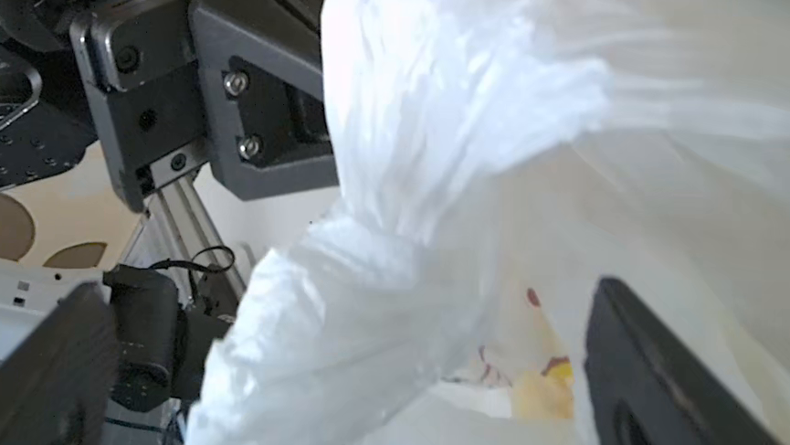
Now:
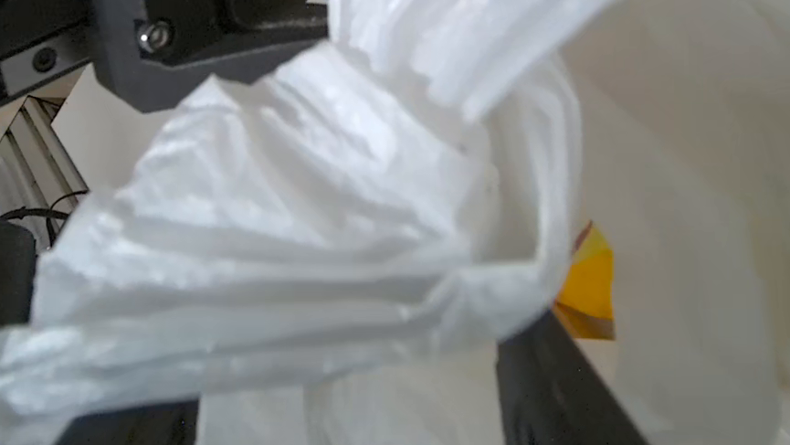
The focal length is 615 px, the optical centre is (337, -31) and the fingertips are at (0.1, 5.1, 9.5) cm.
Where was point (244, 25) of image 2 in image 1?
[312, 136]
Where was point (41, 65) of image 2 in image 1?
[176, 165]
